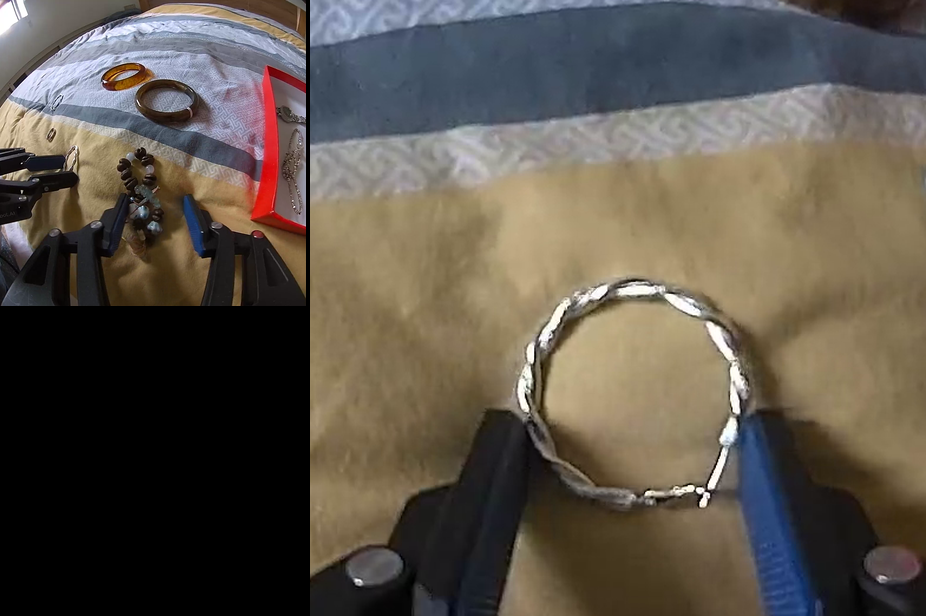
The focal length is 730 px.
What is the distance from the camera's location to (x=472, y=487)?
9.3 cm

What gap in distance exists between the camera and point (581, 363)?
0.119 metres

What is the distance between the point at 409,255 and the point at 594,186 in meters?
0.035

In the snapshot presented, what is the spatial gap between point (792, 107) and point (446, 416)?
0.092 m

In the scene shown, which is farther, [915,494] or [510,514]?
[915,494]

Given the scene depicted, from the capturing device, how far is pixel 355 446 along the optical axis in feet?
0.353

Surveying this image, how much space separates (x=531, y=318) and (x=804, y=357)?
4.7cm

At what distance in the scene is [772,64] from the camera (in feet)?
0.482

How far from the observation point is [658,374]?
12.0cm

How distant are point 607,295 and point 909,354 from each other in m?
0.058

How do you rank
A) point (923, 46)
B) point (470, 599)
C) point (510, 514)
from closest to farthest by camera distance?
point (470, 599)
point (510, 514)
point (923, 46)

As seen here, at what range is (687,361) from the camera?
0.121 m

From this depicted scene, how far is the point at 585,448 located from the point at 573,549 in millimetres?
16

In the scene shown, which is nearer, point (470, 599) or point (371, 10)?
point (470, 599)

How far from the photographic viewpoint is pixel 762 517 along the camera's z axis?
97mm

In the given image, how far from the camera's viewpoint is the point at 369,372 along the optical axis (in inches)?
4.42

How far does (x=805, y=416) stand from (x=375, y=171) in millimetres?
87

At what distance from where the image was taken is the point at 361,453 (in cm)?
10.7

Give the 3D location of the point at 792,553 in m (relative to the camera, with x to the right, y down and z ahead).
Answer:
(0.021, 0.029, 0.081)

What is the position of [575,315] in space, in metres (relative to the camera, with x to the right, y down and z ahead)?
(-0.007, 0.001, 0.121)

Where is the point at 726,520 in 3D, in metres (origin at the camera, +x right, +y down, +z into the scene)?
(0.017, 0.034, 0.113)

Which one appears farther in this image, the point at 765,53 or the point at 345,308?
the point at 765,53

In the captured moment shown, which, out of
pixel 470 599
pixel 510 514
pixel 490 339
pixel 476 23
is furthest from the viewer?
pixel 476 23
